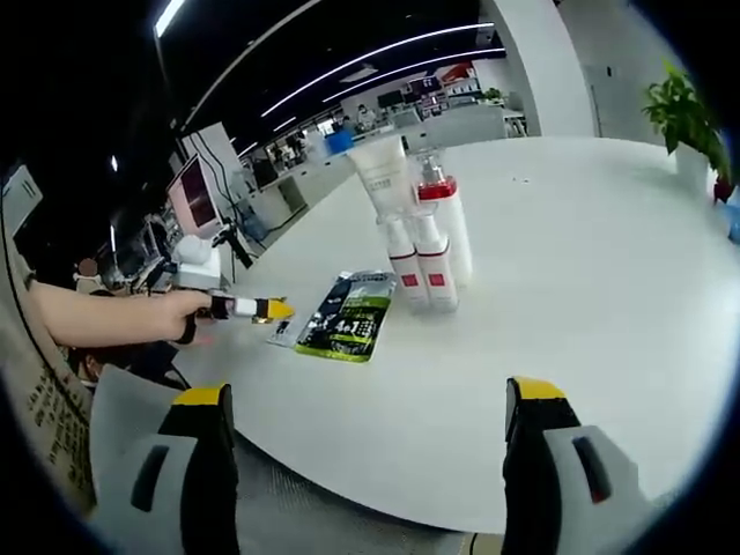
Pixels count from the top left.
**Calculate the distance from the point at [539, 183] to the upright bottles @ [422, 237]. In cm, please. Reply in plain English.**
Straight line: 41.5 centimeters.

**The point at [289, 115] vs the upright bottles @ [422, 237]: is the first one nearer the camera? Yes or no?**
no

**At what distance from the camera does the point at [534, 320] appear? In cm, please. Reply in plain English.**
About 20.1 centimeters.

